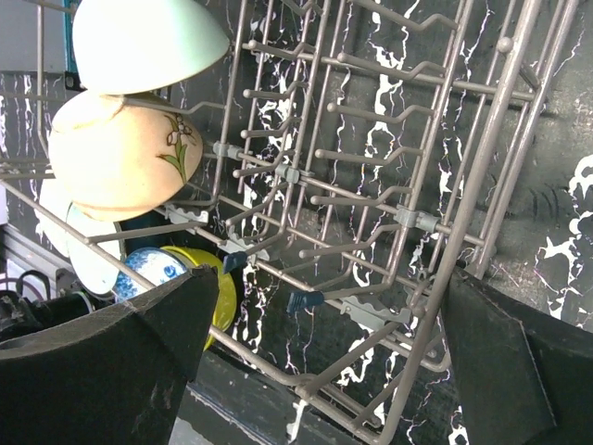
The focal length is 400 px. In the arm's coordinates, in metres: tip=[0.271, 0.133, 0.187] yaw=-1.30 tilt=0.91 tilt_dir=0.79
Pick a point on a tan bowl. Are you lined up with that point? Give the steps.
Tan bowl: at (125, 147)
Where the gripper would land, going straight down: (461, 225)
Offset right in the image ≈ -0.215 m
Offset up in the image ≈ 0.059 m
Image right, in the arm's axes = (cos(yaw), sin(yaw)) = (cos(-1.30), sin(-1.30)) = (0.267, -0.964)
Image up, in the arm's axes = (-sin(yaw), cos(yaw)) = (0.964, 0.267)
Move = offset right * image right + offset up * image up = -0.215 * (0.267, -0.964) + 0.059 * (0.964, 0.267) = (-0.001, 0.223) m
Goal = tip + move = (0.271, 0.133) + (-0.001, 0.223) = (0.270, 0.356) m
Length of the move = sqrt((-0.001)^2 + 0.223^2) = 0.223 m
Lined up (within 0.02 m)? 0.223 >= 0.02, so no
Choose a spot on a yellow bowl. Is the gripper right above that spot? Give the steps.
Yellow bowl: at (226, 308)
Where the gripper would land, going straight down: (461, 225)
Offset right in the image ≈ -0.220 m
Offset up in the image ≈ -0.091 m
Image right, in the arm's axes = (cos(yaw), sin(yaw)) = (cos(-1.30), sin(-1.30)) = (0.267, -0.964)
Image up, in the arm's axes = (-sin(yaw), cos(yaw)) = (0.964, 0.267)
Move = offset right * image right + offset up * image up = -0.220 * (0.267, -0.964) + (-0.091) * (0.964, 0.267) = (-0.146, 0.188) m
Goal = tip + move = (0.271, 0.133) + (-0.146, 0.188) = (0.125, 0.321) m
Length of the move = sqrt((-0.146)^2 + 0.188^2) = 0.238 m
Lined up (within 0.02 m)? 0.238 >= 0.02, so no
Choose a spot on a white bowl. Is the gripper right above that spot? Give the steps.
White bowl: at (147, 42)
Where the gripper would land, going straight down: (461, 225)
Offset right in the image ≈ -0.199 m
Offset up in the image ≈ 0.135 m
Image right, in the arm's axes = (cos(yaw), sin(yaw)) = (cos(-1.30), sin(-1.30)) = (0.267, -0.964)
Image up, in the arm's axes = (-sin(yaw), cos(yaw)) = (0.964, 0.267)
Move = offset right * image right + offset up * image up = -0.199 * (0.267, -0.964) + 0.135 * (0.964, 0.267) = (0.077, 0.228) m
Goal = tip + move = (0.271, 0.133) + (0.077, 0.228) = (0.348, 0.361) m
Length of the move = sqrt(0.077^2 + 0.228^2) = 0.241 m
Lined up (within 0.02 m)? 0.241 >= 0.02, so no
